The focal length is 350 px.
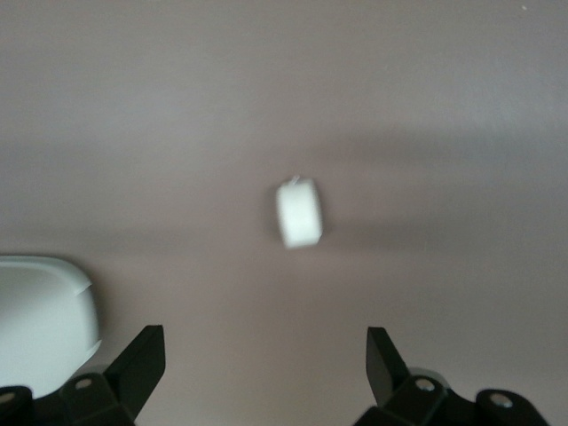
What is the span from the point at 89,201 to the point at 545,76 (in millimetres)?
484

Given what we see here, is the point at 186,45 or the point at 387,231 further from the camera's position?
the point at 387,231

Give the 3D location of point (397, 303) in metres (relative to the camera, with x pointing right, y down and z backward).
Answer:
(0.127, 0.100, -0.394)

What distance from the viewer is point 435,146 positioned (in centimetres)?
35.1

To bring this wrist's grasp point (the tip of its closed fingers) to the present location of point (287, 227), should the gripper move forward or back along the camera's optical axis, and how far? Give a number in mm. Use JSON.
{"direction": "forward", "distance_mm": 172}

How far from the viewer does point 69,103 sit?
347 mm

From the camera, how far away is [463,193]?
0.36 meters

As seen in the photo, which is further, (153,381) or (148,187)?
(148,187)

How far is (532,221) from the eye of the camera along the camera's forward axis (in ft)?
1.21

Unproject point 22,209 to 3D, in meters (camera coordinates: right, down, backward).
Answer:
(-0.291, -0.009, -0.375)

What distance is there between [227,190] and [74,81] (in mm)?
187

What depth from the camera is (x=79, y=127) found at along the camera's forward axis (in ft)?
1.16

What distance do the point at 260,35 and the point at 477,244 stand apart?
1.034 ft

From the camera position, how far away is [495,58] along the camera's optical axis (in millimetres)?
330

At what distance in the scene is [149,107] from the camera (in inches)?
13.64

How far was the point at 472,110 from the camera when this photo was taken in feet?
1.12

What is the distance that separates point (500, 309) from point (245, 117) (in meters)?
0.36

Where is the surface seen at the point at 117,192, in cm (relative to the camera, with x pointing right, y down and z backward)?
(-18.2, -2.7, -36.8)

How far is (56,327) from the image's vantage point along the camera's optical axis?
331 millimetres

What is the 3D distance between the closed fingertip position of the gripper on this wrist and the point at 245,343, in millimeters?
265

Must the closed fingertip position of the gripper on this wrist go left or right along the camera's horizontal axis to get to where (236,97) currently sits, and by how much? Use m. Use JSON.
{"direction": "left", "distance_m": 0.040}

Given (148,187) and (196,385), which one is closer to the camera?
(148,187)

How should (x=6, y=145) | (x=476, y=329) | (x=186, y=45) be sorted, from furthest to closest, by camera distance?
(x=476, y=329) → (x=6, y=145) → (x=186, y=45)

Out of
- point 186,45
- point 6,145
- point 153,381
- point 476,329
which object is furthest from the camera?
point 476,329

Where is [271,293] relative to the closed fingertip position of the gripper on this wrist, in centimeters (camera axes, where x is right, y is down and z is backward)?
(-0.8, 2.5, -23.0)

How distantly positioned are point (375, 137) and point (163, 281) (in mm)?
282

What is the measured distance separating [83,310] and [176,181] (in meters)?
0.17
